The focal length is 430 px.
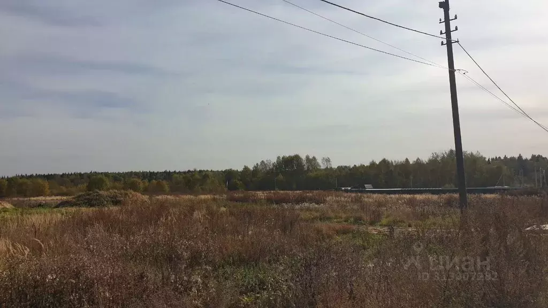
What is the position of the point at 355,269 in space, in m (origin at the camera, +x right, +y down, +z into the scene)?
(1.18, 1.69, 6.22)

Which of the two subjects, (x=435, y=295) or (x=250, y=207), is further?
(x=250, y=207)

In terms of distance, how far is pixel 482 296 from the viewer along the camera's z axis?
5512mm

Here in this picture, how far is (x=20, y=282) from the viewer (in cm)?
569

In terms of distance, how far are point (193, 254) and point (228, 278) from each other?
1.21 meters

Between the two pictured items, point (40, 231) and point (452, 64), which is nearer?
point (40, 231)

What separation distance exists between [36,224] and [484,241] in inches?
399

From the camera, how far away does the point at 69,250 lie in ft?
24.5

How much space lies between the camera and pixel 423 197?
3503cm

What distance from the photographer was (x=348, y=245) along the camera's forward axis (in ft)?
27.0

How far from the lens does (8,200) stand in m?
36.7

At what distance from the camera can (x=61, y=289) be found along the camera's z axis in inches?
224

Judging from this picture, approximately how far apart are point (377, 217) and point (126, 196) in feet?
62.7

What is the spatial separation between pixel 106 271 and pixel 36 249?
120 inches

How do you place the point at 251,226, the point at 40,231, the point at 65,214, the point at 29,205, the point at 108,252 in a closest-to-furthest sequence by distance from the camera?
the point at 108,252
the point at 40,231
the point at 251,226
the point at 65,214
the point at 29,205

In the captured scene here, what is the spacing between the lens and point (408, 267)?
6453 millimetres

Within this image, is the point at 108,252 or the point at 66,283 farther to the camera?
the point at 108,252

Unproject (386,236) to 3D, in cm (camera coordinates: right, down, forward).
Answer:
(295, 215, 1116)

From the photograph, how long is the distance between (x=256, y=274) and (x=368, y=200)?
24390 mm

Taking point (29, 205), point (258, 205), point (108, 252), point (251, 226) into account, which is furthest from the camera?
point (29, 205)

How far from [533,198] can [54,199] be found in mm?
38977

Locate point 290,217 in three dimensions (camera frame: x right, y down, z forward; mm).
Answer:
(526, 2044, 13750)

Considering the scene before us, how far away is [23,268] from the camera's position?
616cm
